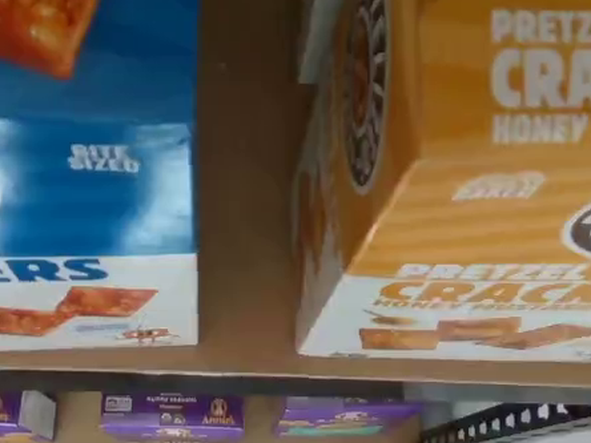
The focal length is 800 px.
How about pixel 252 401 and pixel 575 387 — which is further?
pixel 252 401

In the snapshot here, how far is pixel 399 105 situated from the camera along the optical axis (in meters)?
0.151

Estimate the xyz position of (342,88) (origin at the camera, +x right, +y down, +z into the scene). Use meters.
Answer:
(0.012, -0.035, 0.212)

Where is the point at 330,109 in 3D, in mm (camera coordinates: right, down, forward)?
(10, -32, 233)

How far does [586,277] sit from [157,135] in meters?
0.130

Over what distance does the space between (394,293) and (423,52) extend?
3.94 inches

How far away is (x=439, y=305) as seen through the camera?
9.61 inches

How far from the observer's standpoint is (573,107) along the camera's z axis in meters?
0.144

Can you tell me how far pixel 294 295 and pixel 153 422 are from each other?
1.530 feet

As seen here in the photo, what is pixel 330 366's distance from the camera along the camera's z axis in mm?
337

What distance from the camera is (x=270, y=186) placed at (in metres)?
0.361

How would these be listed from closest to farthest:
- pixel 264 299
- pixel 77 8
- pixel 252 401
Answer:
pixel 77 8 < pixel 264 299 < pixel 252 401

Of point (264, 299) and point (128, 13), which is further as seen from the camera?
point (264, 299)

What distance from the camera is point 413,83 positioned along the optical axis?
144 mm

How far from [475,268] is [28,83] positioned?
0.400ft

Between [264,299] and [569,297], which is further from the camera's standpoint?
[264,299]

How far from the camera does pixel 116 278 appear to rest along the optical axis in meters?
0.229

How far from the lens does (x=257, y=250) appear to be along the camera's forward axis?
0.350m

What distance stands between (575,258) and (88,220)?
4.68 inches

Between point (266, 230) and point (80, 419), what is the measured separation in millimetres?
674

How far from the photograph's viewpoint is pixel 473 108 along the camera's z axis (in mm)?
143

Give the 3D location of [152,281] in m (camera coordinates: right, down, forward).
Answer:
(-0.042, 0.018, 0.233)

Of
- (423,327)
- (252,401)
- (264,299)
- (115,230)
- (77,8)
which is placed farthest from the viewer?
(252,401)
